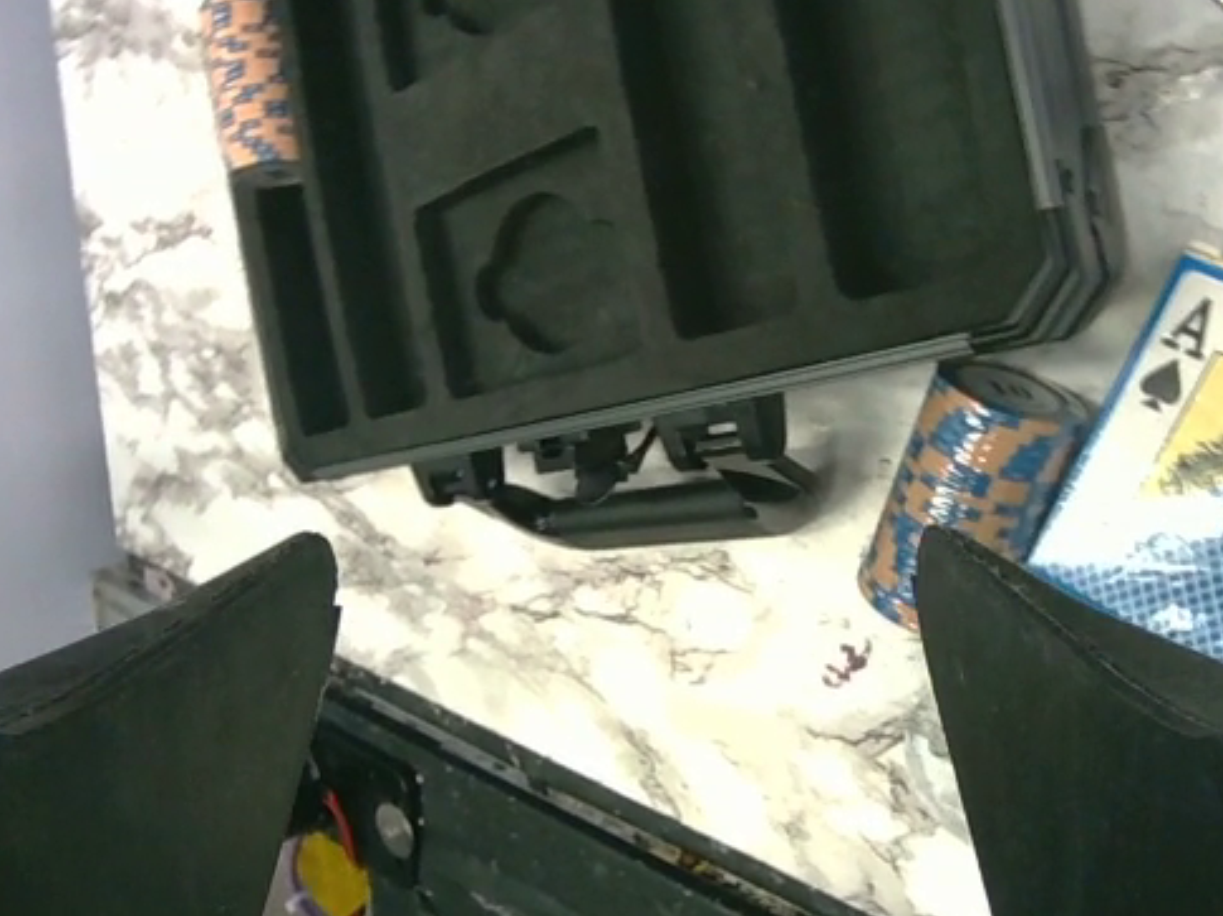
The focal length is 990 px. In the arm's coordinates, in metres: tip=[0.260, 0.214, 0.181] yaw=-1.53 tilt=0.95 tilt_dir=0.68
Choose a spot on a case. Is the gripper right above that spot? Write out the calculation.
Case: pixel (692, 117)
Going straight down, the gripper lands at: (971, 438)
Gap right in the picture ≈ -0.084 m
Gap up in the picture ≈ 0.086 m
Picture right, in the arm's axes = (cos(yaw), sin(yaw)) = (cos(-1.53), sin(-1.53)) = (0.041, -0.999)
Picture up, in the arm's axes = (-sin(yaw), cos(yaw)) = (0.999, 0.041)
Move = gap right × picture right + gap up × picture up = -0.084 × (0.041, -0.999) + 0.086 × (0.999, 0.041) = (0.082, 0.087) m
Target = tip + move = (0.260, 0.214) + (0.082, 0.087) = (0.342, 0.301) m
Length of the move = √(0.082² + 0.087²) = 0.120 m
Lined up (within 0.02 m)? 0.120 ≥ 0.02, so no
